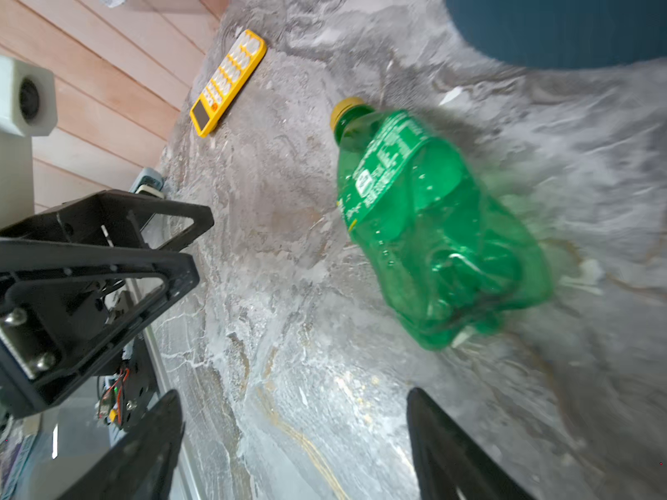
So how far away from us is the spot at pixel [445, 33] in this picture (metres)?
0.200 metres

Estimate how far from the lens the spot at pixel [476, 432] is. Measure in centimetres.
13.9 centimetres

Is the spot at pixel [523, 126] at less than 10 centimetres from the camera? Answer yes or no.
No

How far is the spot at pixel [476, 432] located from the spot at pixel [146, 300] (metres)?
0.159 metres

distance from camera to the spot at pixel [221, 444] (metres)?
0.220 metres

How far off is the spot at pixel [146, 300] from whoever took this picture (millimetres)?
115 millimetres

